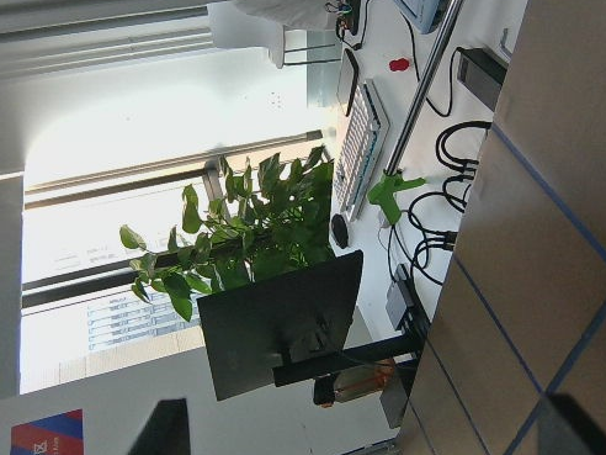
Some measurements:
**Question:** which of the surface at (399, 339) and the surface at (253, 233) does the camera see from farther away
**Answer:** surface at (253, 233)

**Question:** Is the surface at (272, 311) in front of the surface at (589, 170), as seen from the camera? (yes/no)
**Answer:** No

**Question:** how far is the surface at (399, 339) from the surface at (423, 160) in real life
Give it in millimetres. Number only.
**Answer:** 409

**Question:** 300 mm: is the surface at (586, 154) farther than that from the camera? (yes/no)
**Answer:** Yes

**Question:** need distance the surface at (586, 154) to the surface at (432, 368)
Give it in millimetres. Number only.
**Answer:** 596

